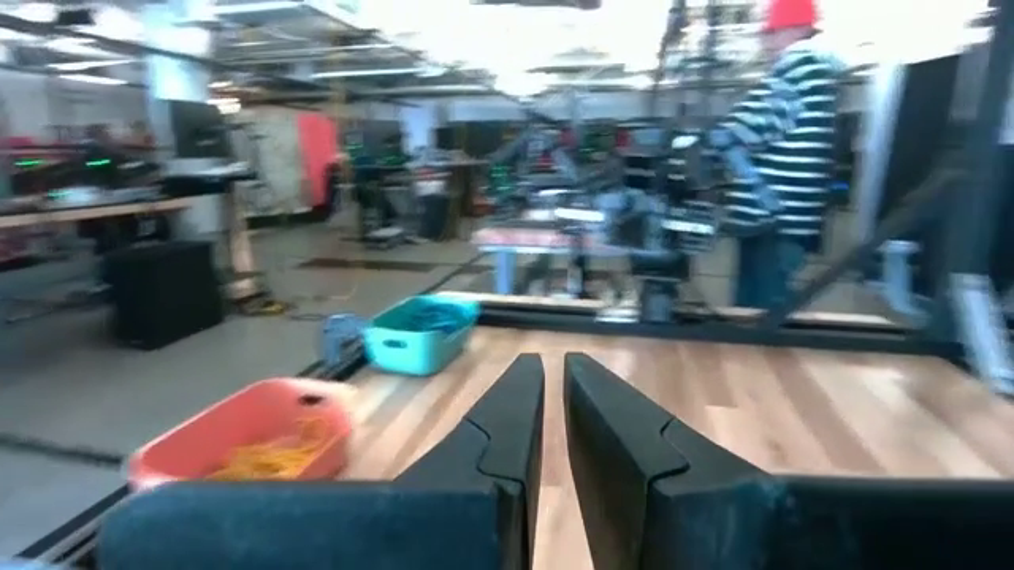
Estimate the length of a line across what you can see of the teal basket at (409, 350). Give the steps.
Real size ≈ 12.6 cm
Edge pixels: (367, 326), (466, 342)
Size in the image = √((466 - 367)² + (342 - 326)²) = 100 px
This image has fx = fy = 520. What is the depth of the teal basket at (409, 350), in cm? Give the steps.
Depth = focal length × real size / size in the image = 520 × 12.6 / 100 = 65.5 cm
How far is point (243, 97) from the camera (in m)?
5.10
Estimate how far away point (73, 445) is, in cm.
203.6
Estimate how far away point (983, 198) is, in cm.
60.6
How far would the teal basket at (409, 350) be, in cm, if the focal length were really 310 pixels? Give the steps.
Depth = focal length × real size / size in the image = 310 × 12.6 / 100 = 39.1 cm
